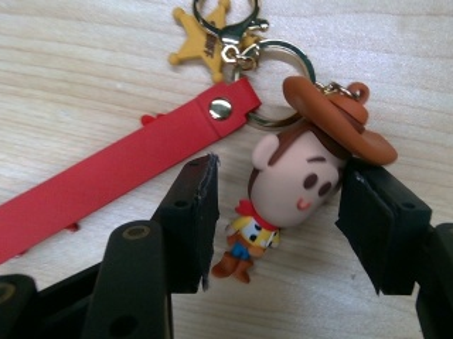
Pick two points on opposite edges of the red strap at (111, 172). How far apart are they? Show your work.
True span ≈ 1.6 cm
Opposite edges: (100, 152), (124, 194)
Span in the image = √((124 - 100)² + (194 - 152)²) = 48 px
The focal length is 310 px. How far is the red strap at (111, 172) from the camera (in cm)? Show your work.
Distance = focal length × true span / span in the image = 310 × 1.6 / 48 = 10.3 cm
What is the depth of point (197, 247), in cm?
7.1
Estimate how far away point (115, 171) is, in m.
0.103
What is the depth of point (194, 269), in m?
0.072
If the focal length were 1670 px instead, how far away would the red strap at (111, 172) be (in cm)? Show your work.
Distance = focal length × true span / span in the image = 1670 × 1.6 / 48 = 55.7 cm
